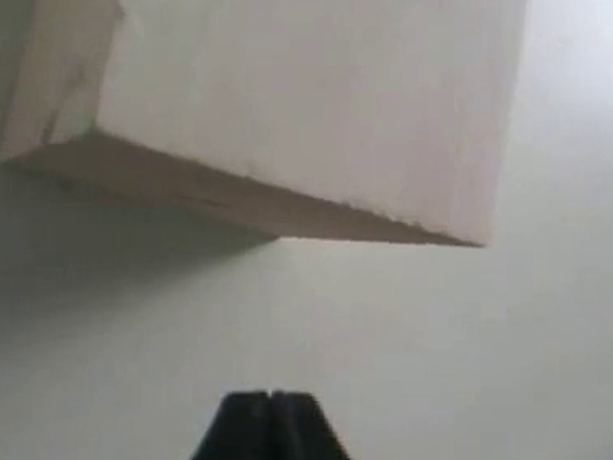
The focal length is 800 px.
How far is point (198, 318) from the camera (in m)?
0.211
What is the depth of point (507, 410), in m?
0.262
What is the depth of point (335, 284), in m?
0.231
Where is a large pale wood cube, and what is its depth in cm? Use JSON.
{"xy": [280, 58], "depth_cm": 13.0}
